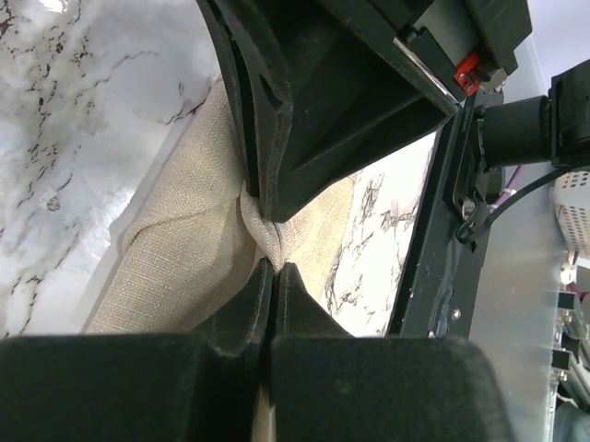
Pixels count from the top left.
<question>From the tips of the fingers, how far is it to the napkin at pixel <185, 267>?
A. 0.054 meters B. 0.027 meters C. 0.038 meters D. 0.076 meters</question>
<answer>C</answer>
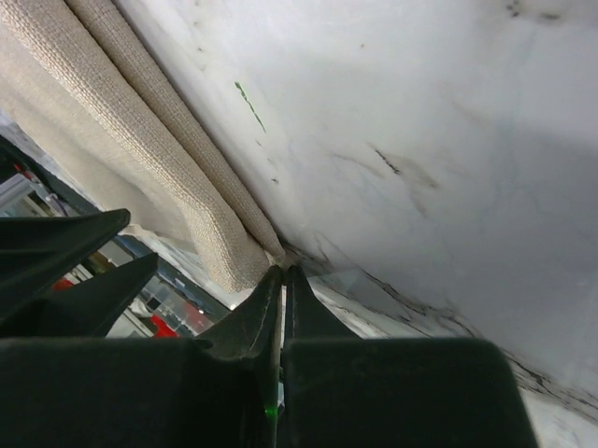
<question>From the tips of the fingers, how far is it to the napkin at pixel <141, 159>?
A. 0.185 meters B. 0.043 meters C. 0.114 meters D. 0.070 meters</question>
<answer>D</answer>
